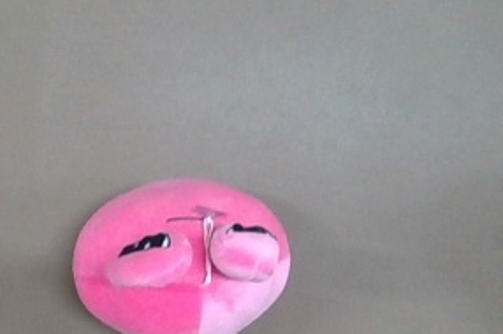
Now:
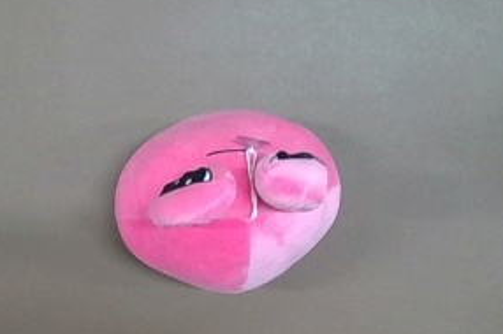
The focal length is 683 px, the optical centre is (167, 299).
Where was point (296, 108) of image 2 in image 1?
[253, 181]
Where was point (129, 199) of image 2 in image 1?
[87, 257]
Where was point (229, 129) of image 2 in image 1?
[189, 197]
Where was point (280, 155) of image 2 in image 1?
[235, 227]
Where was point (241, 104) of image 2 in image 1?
[202, 174]
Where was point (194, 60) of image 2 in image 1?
[159, 129]
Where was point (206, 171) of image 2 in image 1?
[165, 237]
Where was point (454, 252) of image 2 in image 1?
[392, 328]
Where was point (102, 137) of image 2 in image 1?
[66, 194]
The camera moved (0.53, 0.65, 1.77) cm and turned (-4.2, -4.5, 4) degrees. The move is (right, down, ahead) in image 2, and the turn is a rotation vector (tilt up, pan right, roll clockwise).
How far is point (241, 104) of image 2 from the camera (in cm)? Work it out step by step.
Same point in image 1: (202, 174)
Lens distortion: small
Corrected for the turn = (202, 174) rotated by (4.2, 4.5, -4) degrees = (246, 116)
Parallax in y = 116 - 104 = 12 px
Pixels from centre = 116 - 299 = -183 px
Depth = (focal length × move down - pixels from centre × move ahead) / parallax = (683 × 0.65 - (-183) × 1.77) / 12 = (443.95 - (-323.91)) / 12 = 767.86 / 12 = 64.0 cm
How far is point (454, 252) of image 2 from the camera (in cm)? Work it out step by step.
Same point in image 1: (392, 328)
Lens distortion: small
Corrected for the turn = (392, 328) rotated by (4.2, 4.5, -4) degrees = (453, 260)
Parallax in y = 260 - 252 = 8 px, too small to triangulate
Depth by eye ≈ 65.2 cm
